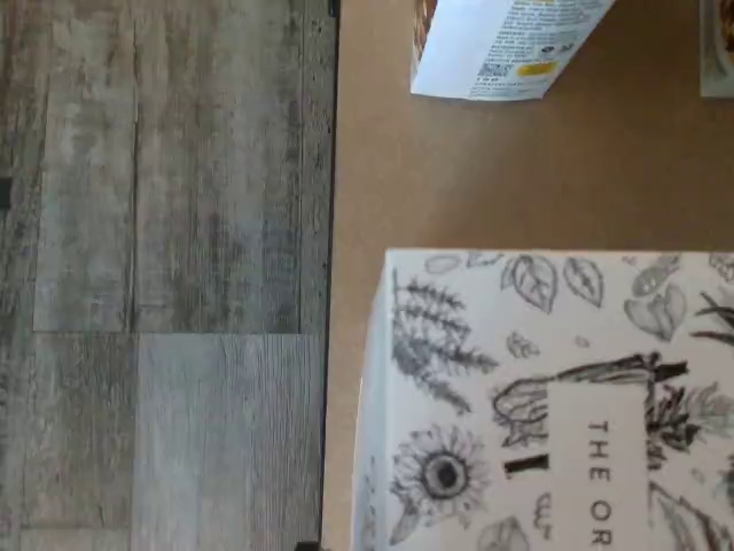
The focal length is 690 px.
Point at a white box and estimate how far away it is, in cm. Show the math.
Pixel: (496, 51)
Endpoints: (413, 50), (576, 50)
Span in pixels = 576 - 413 = 163 px
Actual span ~ 6.1 cm
Depth = focal length * actual span / span in pixels = 690 * 6.1 / 163 = 25.8 cm
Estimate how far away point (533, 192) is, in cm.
29.9
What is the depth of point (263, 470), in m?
0.353
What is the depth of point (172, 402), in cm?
35.5
